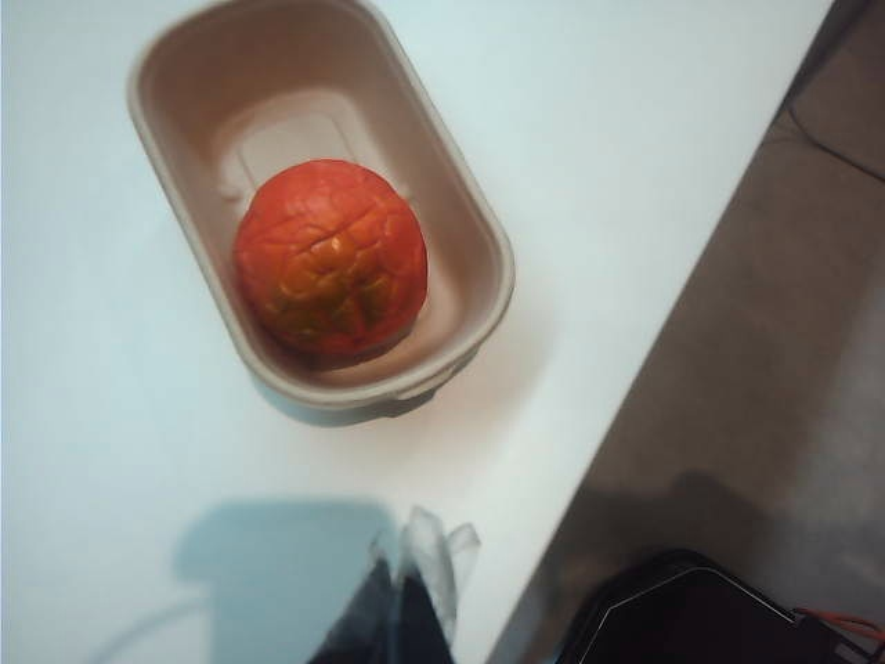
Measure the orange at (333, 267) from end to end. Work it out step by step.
Actual size ≈ 7.4 cm
Endpoints: (301, 163), (360, 352)
Apparent size = sqrt((360 - 301)^2 + (352 - 163)^2) = 198 px
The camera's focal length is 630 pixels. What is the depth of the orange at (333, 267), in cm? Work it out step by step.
Depth = focal length * actual size / apparent size = 630 * 7.4 / 198 = 23.5 cm
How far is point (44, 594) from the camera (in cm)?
24.6
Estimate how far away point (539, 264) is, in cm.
30.0
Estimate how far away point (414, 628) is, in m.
0.081
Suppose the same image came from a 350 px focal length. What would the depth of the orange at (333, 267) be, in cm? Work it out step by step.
Depth = focal length * actual size / apparent size = 350 * 7.4 / 198 = 13.1 cm
